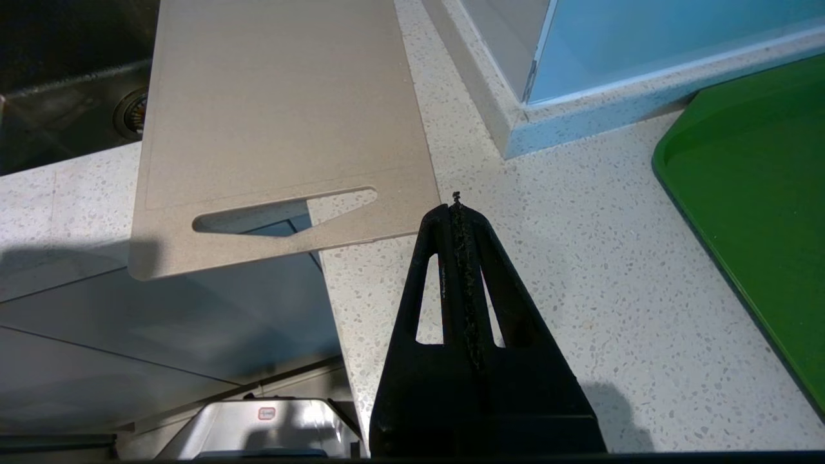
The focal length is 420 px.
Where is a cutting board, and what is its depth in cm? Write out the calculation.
Location: (270, 109)
Edges: (142, 140), (426, 140)
Apparent span = 426 - 142 = 284 px
True span ≈ 25.3 cm
Depth = focal length · true span / apparent span = 420 · 25.3 / 284 = 37.4 cm
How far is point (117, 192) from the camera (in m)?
0.35
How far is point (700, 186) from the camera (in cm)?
33.2
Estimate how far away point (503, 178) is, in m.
0.34
